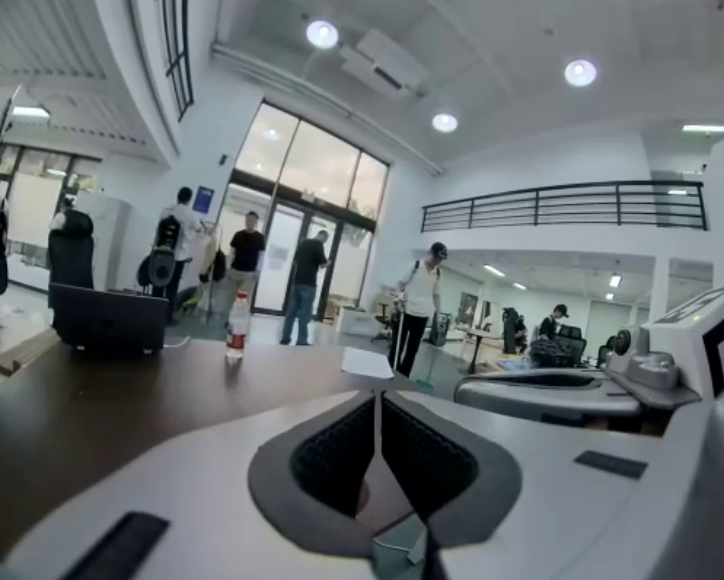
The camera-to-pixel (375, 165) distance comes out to 4.91 meters.
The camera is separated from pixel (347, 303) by 5.00 meters.
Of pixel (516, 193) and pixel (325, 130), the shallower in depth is pixel (516, 193).
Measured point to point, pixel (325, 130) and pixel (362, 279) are 3.49 meters apart.
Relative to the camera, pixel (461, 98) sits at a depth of 3.38 meters.
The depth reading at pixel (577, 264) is 3.04 meters.
